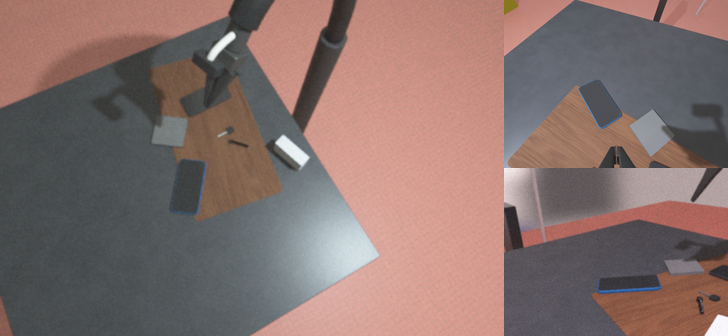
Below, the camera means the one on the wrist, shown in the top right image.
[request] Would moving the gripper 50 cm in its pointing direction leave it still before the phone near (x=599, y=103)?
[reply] no
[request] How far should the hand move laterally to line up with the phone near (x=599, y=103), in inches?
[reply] left: 1.9 in
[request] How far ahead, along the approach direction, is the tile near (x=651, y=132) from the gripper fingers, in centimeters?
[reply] about 20.0 cm
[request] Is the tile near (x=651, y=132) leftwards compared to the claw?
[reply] no
